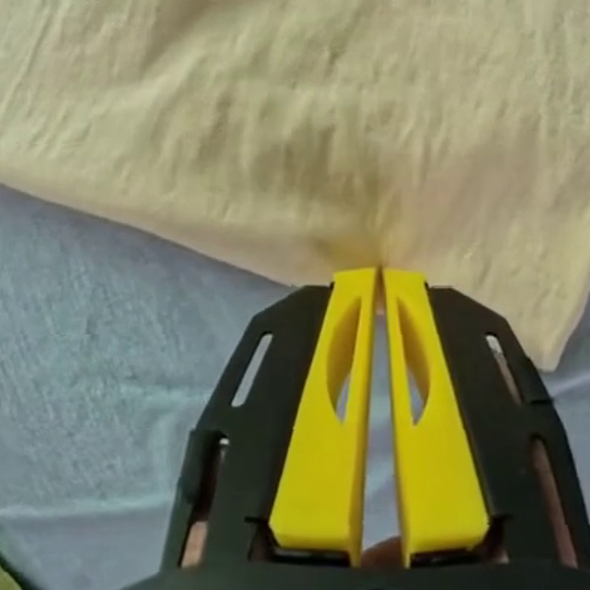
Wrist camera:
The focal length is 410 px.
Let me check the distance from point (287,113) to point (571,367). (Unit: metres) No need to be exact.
about 0.16 meters
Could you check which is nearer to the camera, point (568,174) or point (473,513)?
point (473,513)
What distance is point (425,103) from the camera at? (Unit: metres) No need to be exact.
about 0.13 meters
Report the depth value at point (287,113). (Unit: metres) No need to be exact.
about 0.15 meters
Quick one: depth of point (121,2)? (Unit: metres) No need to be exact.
about 0.15 meters
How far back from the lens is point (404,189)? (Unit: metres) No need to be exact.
about 0.14 meters
